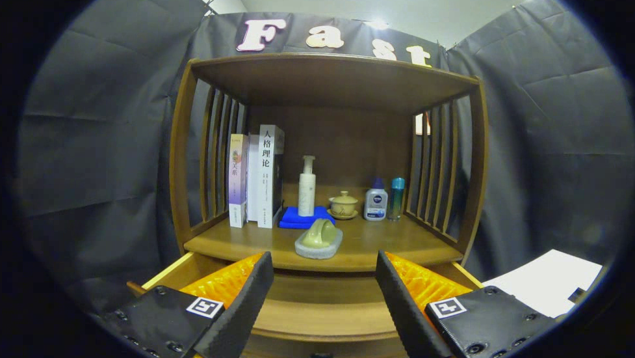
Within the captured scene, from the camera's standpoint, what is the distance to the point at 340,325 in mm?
272

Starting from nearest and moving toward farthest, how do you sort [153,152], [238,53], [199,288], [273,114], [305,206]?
[199,288], [305,206], [273,114], [153,152], [238,53]

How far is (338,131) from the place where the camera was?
632 mm

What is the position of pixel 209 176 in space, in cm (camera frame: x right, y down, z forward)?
(-25.6, -0.4, 46.0)

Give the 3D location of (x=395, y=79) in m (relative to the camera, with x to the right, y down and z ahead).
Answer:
(0.146, -0.216, 0.344)

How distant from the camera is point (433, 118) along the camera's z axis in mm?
467

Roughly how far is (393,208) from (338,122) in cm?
33.6

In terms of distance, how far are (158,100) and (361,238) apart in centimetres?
108.8

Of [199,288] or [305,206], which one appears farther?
[305,206]

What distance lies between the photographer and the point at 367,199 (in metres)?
0.569

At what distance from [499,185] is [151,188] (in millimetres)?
1637

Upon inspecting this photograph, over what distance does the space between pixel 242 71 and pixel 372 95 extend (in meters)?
0.302

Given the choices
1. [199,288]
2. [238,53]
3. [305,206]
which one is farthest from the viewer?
[238,53]

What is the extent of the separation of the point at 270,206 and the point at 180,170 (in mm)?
225

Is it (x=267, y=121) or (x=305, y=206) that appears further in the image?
(x=267, y=121)

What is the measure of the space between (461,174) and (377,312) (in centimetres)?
97.7

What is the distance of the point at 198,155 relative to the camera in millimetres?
845

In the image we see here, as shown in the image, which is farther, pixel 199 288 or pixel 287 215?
pixel 287 215

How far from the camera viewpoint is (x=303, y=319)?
0.946 ft

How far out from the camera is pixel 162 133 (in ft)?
2.578

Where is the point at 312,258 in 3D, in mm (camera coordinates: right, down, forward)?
(-10, 157, 343)

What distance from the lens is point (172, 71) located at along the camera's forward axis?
0.796 m

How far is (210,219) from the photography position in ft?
1.457
